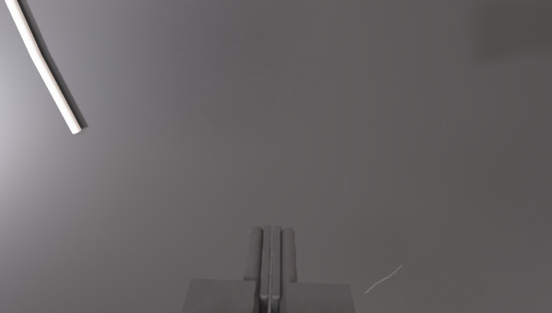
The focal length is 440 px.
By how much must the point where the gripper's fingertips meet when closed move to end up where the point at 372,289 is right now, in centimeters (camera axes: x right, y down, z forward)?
(6.2, 5.9, 15.7)

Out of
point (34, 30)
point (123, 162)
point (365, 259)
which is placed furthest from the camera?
point (365, 259)

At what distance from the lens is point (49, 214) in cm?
23.4

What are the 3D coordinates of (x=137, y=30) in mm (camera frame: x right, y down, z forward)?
(-65, -59, 207)

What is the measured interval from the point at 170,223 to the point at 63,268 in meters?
0.065

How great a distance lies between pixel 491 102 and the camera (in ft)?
0.796

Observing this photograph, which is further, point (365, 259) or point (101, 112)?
point (365, 259)

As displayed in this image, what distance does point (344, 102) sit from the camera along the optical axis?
0.762ft

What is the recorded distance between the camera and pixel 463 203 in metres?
0.264

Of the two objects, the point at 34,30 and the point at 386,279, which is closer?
the point at 34,30

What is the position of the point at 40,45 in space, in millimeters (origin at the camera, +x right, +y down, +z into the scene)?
(-109, -51, 204)

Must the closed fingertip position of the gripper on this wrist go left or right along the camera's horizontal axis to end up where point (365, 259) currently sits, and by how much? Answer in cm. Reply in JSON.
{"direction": "right", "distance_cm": 5.6}

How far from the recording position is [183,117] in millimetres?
224

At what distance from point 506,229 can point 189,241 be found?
19.4 cm

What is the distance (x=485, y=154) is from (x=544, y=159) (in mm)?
38

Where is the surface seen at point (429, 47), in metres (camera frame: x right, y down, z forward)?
(0.079, -0.056, 0.227)

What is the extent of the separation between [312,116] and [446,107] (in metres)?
0.074

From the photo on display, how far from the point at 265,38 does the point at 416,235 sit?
0.149m

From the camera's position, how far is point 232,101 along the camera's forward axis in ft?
0.737

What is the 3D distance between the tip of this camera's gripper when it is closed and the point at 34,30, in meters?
0.157

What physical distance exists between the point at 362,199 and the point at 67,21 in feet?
0.580

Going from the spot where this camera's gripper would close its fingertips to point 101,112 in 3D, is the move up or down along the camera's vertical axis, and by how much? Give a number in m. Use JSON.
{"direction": "up", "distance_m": 0.046}

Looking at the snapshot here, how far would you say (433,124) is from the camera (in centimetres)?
24.3

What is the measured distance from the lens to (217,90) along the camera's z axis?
222 mm

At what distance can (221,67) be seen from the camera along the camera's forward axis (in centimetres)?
21.8

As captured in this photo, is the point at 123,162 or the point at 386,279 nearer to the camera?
the point at 123,162

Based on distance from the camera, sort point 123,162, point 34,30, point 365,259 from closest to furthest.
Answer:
point 34,30 < point 123,162 < point 365,259
